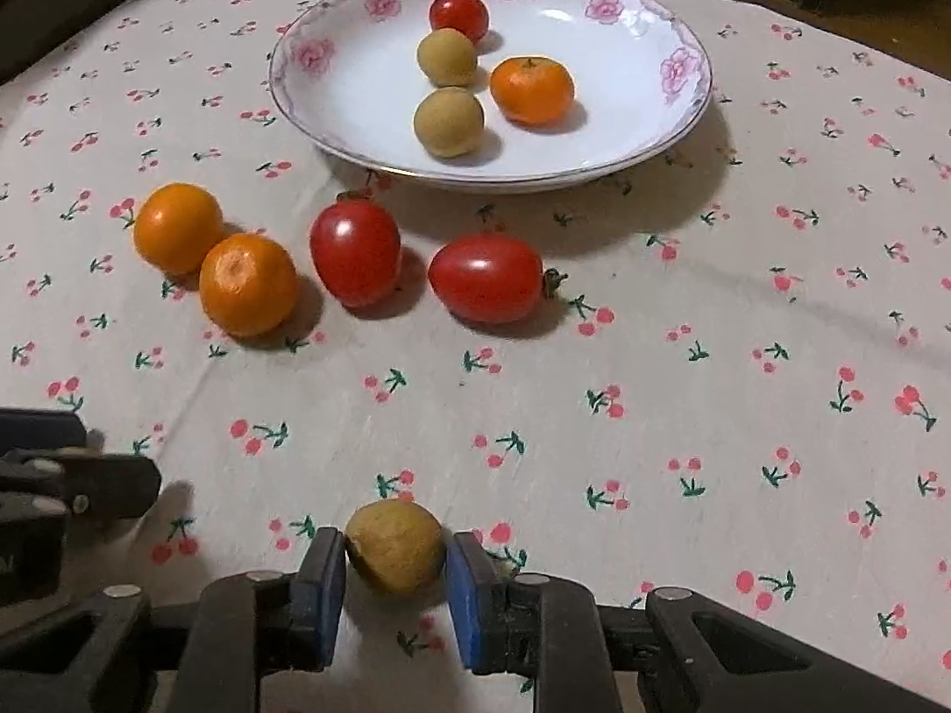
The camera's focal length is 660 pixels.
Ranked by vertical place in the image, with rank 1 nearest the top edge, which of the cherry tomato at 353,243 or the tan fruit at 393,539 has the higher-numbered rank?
The tan fruit.
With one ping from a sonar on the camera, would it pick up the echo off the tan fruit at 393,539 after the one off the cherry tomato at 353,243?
No.
